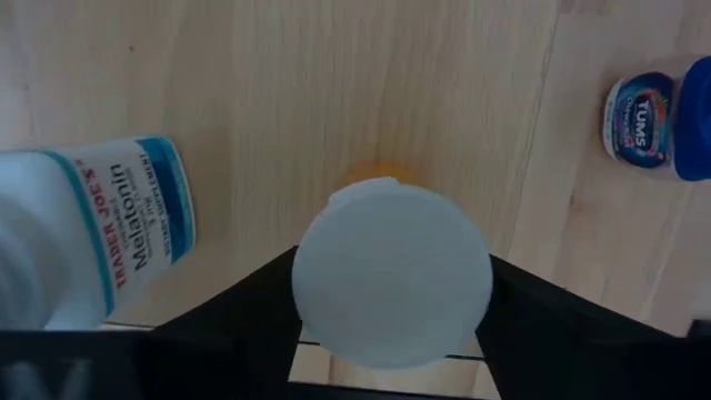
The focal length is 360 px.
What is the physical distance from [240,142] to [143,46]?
4.8 centimetres

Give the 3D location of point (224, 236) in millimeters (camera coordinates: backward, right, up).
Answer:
(-146, -54, -13)

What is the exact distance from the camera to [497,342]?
8.6cm

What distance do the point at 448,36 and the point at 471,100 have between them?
24 millimetres

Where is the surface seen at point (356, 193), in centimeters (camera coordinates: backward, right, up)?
(-8.0, 0.0, 0.2)

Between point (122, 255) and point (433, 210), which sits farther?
point (122, 255)

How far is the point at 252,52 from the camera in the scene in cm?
12.9

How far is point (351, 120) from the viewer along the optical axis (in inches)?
5.28

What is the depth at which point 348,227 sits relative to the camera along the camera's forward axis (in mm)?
77

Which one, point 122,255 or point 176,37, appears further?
point 176,37

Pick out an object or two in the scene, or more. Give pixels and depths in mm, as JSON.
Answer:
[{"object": "white-capped orange bottle", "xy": [390, 272], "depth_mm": 79}, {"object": "Melatonin bottle", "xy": [104, 227], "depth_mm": 95}]

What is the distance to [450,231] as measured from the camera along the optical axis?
7.7 cm

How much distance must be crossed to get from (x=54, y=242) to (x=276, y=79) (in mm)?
83

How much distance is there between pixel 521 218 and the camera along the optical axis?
29.6 centimetres

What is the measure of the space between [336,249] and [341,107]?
7.1 centimetres

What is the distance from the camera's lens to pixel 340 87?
13.1cm

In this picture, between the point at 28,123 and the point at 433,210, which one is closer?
the point at 433,210

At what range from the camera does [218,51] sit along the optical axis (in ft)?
0.422
